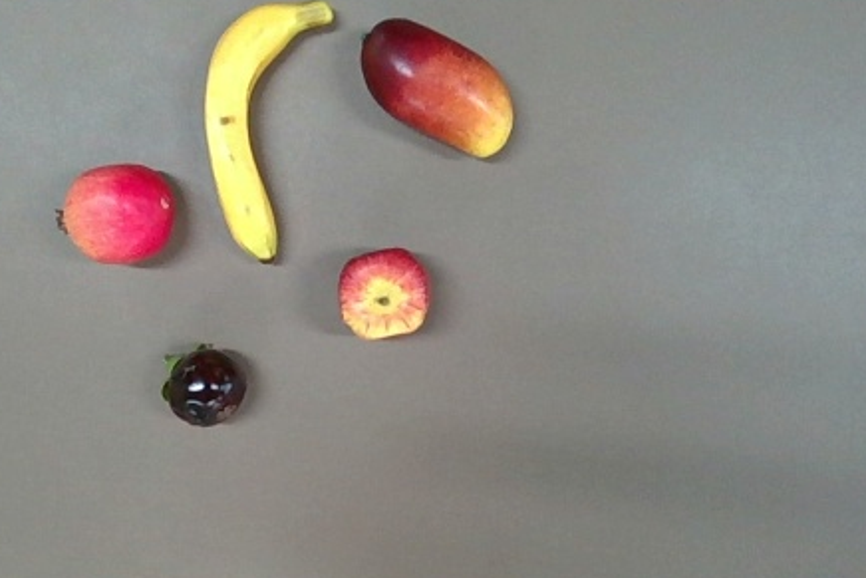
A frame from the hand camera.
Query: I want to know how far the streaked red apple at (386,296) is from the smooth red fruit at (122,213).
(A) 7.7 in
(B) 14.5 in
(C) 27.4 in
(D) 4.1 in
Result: (A) 7.7 in
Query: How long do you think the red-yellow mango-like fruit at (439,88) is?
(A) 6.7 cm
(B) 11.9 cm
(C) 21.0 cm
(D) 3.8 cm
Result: (B) 11.9 cm
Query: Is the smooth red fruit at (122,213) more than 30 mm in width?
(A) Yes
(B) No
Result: (A) Yes
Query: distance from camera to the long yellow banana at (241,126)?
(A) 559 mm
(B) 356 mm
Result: (A) 559 mm
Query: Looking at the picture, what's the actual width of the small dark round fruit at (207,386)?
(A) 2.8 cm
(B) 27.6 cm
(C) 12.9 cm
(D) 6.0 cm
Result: (D) 6.0 cm
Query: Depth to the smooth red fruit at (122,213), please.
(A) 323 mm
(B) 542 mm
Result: (B) 542 mm
